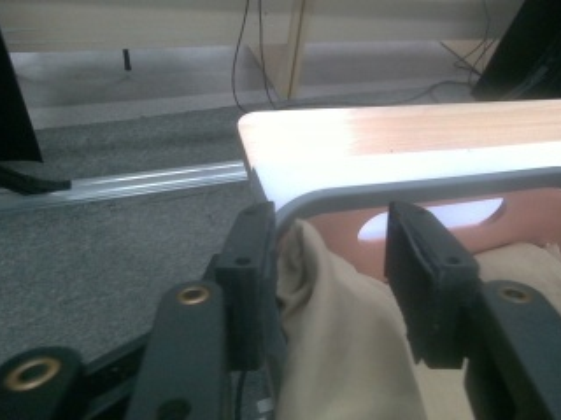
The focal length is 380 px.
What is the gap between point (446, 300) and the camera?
0.07 metres

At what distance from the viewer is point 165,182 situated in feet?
3.77

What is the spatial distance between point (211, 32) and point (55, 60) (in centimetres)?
69.6

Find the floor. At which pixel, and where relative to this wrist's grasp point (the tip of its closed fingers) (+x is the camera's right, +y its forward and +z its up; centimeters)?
[81, 228], offset (-53.7, 90.5, -4.1)

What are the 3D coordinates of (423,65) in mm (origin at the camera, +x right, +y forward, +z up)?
(740, 1936, 749)

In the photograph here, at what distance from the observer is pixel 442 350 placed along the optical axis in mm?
73

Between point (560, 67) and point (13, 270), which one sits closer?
point (13, 270)

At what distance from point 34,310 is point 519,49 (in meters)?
1.72

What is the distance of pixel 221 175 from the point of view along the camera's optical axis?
1199 mm

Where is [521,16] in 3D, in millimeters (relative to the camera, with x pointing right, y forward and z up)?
(835, 1275, 671)

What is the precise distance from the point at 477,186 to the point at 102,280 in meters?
0.94

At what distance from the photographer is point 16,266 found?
0.92 m

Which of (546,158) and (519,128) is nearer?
(546,158)

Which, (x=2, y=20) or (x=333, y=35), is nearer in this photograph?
(x=2, y=20)

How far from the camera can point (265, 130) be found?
14.08 inches

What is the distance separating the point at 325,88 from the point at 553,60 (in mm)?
855

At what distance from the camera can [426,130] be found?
393 mm

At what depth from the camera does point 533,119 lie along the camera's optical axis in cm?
44.0
